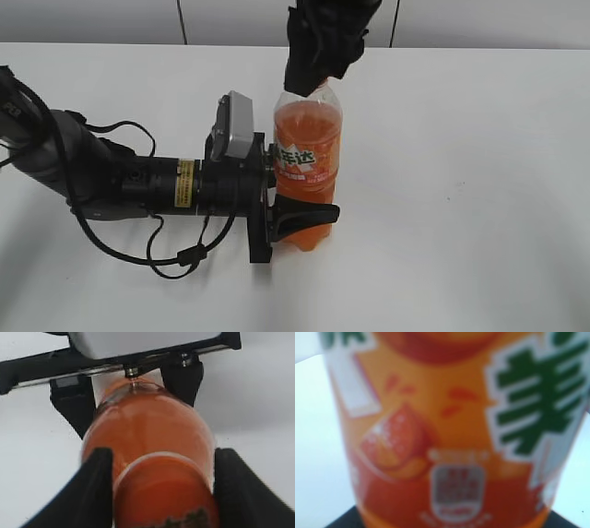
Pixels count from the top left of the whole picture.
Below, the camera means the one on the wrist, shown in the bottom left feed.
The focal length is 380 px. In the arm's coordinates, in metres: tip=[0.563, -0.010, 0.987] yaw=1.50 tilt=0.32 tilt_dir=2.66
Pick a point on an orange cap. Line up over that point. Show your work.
Orange cap: pixel (166, 525)
Spot straight below the gripper: (165, 479)
Gap right in the picture ≈ -0.003 m
Gap up in the picture ≈ -0.006 m
Picture right, in the arm's axes = (cos(yaw), sin(yaw)) = (cos(1.50), sin(1.50)) = (0.071, 0.997)
Picture up, in the arm's axes = (-sin(yaw), cos(yaw)) = (-0.997, 0.071)
Move = gap right × picture right + gap up × picture up = -0.003 × (0.071, 0.997) + (-0.006) × (-0.997, 0.071) = (0.006, -0.003) m
Goal = tip + move = (0.563, -0.010) + (0.006, -0.003) = (0.569, -0.013) m
Distance to move = √(0.006² + (-0.003)²) = 0.007 m
Already lined up (within 0.02 m)? 0.007 < 0.02, so yes
